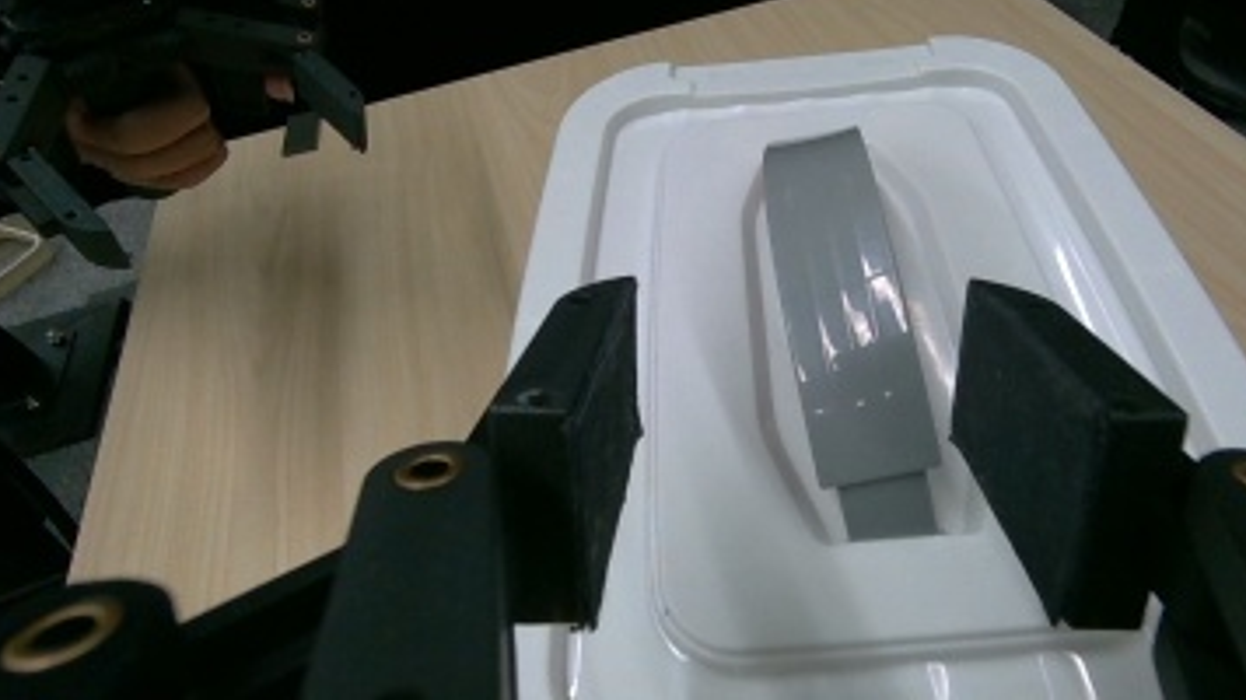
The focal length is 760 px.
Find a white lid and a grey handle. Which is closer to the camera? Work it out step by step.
White lid: at (656, 229), depth ≈ 21.8 cm
Grey handle: at (841, 327), depth ≈ 15.7 cm
Comparison: 15.7 < 21.8
Closer to the camera: grey handle
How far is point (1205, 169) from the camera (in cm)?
41.2
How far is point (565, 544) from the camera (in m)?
0.073
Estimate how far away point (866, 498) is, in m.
0.147
